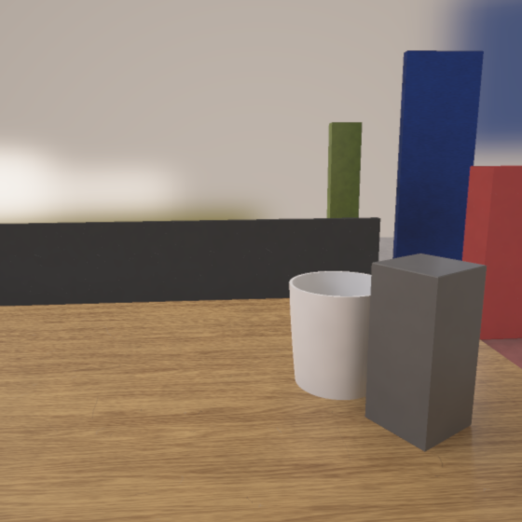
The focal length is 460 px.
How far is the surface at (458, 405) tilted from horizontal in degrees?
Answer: 90
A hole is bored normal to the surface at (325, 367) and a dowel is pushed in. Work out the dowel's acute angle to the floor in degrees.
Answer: 4
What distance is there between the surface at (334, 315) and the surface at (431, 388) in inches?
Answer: 4.1
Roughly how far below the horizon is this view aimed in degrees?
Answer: 12
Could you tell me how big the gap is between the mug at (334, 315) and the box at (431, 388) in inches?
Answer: 0.7
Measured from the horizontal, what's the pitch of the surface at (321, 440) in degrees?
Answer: 0
